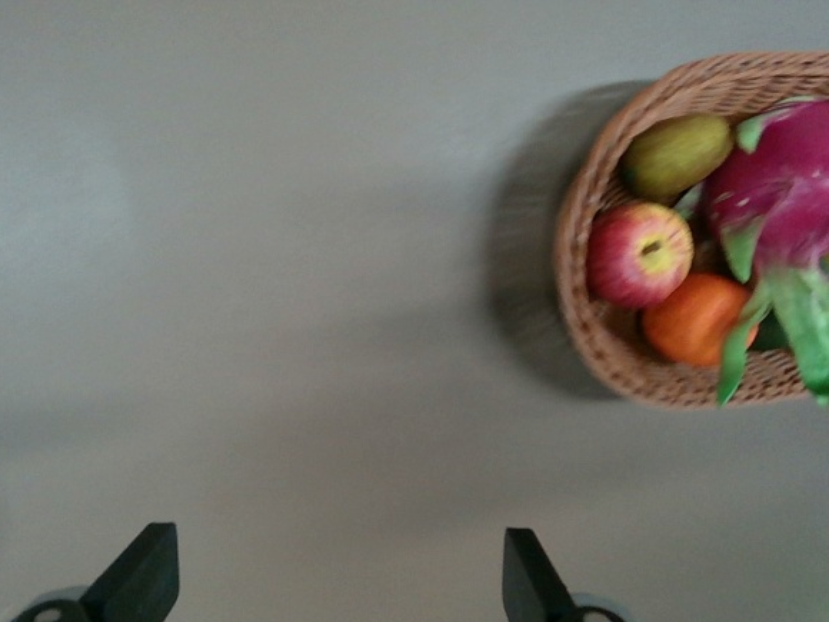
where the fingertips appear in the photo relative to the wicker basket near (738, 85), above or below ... Below.
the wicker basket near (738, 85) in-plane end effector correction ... Right 0.25 m, up 0.22 m.
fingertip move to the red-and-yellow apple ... Right 0.18 m, up 0.11 m, forward 0.21 m.
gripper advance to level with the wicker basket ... 0.22 m.
